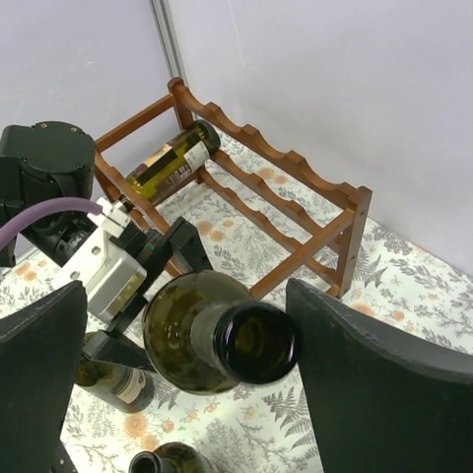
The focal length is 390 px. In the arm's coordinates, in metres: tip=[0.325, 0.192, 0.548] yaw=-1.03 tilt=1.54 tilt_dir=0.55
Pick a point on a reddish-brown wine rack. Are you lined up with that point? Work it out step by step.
Reddish-brown wine rack: pixel (350, 219)
Going straight down, the gripper lands at: (197, 321)
Offset right in the picture ≈ 0.156 m
Offset up in the picture ≈ 0.254 m
Picture right, in the arm's axes = (cos(yaw), sin(yaw)) = (cos(-1.03), sin(-1.03)) = (0.515, -0.857)
Picture up, in the arm's axes = (-sin(yaw), cos(yaw)) = (0.857, 0.515)
Move = offset right × picture right + offset up × picture up = 0.156 × (0.515, -0.857) + 0.254 × (0.857, 0.515) = (0.298, -0.003) m
Goal = tip + move = (0.325, 0.192) + (0.298, -0.003) = (0.623, 0.189) m
Length of the move = √(0.298² + (-0.003)²) = 0.298 m
Lined up (within 0.02 m)? 0.298 ≥ 0.02, so no
